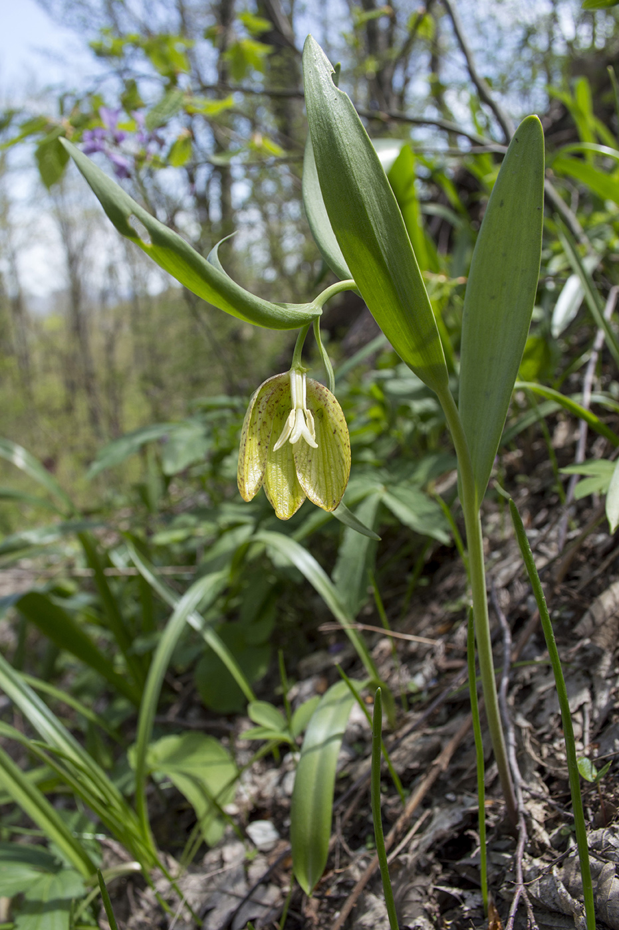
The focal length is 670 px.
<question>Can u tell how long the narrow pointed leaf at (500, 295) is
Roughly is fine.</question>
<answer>about 97 millimetres</answer>
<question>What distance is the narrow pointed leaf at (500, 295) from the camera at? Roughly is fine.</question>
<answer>about 167 millimetres</answer>
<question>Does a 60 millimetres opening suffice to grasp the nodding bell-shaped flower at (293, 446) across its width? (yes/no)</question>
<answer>yes</answer>
